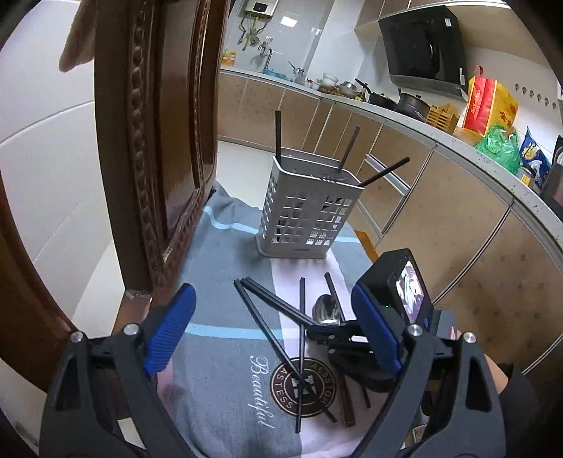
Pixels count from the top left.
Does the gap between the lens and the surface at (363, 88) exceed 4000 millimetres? No.
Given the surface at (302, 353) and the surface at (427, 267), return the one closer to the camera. The surface at (302, 353).
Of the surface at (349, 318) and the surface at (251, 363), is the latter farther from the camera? No.
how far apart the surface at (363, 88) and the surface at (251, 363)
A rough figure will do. 2238 millimetres.
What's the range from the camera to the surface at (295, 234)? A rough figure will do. 355 millimetres.
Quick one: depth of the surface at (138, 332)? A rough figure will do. 66 millimetres.
